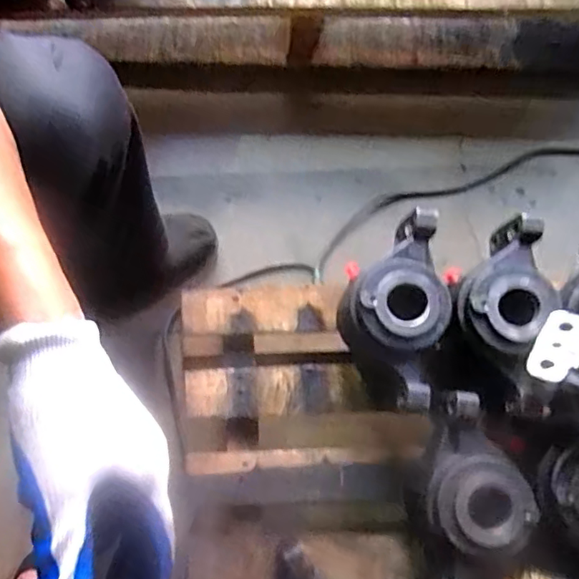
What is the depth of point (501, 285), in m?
0.602
